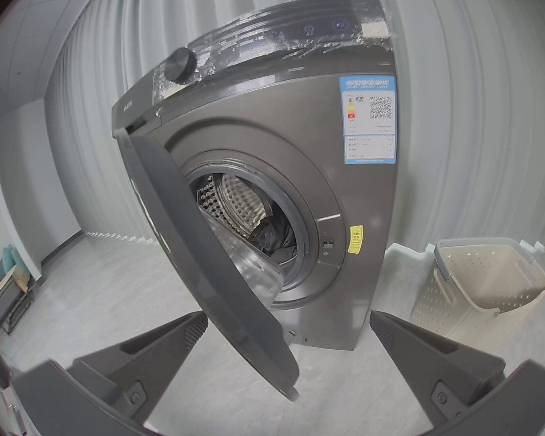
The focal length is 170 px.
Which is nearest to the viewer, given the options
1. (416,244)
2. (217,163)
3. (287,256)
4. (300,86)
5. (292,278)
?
(300,86)

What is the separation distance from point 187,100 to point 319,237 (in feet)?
1.05

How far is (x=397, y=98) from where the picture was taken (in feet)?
0.50

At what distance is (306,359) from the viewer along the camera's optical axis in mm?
473

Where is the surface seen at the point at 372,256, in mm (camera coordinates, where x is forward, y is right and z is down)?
(262, 169, 65)

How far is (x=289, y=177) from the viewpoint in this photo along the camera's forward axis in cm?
26.0

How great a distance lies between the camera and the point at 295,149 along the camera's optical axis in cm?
23.1

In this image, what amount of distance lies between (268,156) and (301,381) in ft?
2.08

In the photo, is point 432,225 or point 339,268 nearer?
point 339,268

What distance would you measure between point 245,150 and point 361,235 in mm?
225

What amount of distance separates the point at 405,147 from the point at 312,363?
911 mm

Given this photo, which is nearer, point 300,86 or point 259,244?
point 300,86

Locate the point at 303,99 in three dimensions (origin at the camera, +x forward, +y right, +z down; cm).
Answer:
(19.2, 3.7, -15.0)

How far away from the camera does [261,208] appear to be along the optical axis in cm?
64.7

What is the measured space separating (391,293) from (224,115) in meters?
0.85

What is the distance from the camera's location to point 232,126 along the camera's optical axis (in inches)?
9.63

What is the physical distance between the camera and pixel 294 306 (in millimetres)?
401

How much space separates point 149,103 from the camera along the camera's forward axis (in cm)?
25.7

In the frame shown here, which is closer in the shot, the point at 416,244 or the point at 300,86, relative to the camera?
the point at 300,86

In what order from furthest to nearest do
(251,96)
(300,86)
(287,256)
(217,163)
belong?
(287,256) > (217,163) > (251,96) > (300,86)

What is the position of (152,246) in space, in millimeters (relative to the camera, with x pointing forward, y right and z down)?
(1431, -1116, 250)

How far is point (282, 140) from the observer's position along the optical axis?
0.23 m

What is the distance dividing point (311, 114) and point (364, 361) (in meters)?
0.69
